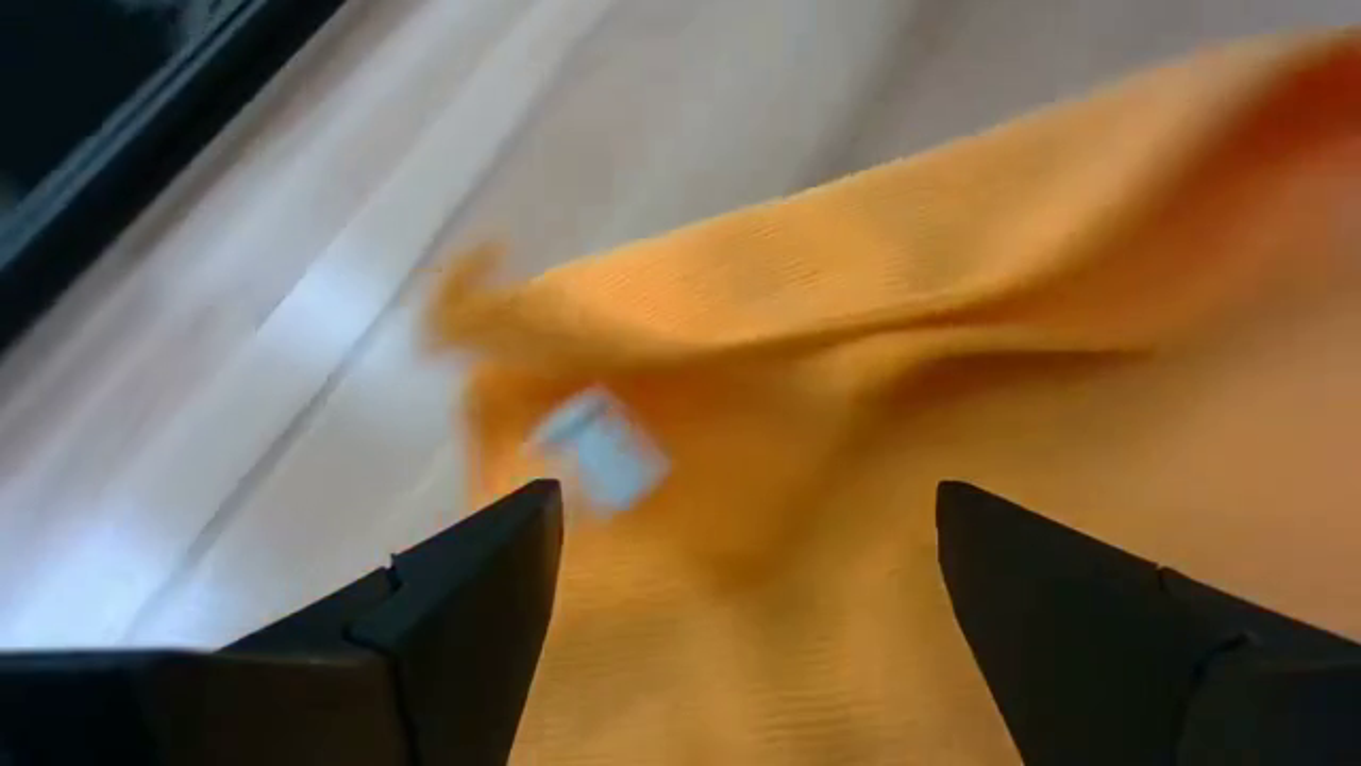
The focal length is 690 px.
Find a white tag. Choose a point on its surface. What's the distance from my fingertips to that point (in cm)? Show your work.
Where the fingertips would meet: at (750, 510), depth: about 11.0 cm
White tag: at (626, 456), depth: about 14.2 cm
Ahead = object depth - fingertip depth = 14.2 - 11.0 = 3.2 cm
Right of the fingertips: about -2.2 cm
Down from the fingertips: about -0.5 cm
Straight-line distance = sqrt(ahead^2 + right^2 + down^2) = sqrt(3.2^2 + (-2.2)^2 + (-0.5)^2) = 3.9 cm
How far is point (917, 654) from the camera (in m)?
0.123
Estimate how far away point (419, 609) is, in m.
0.065
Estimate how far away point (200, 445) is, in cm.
20.3
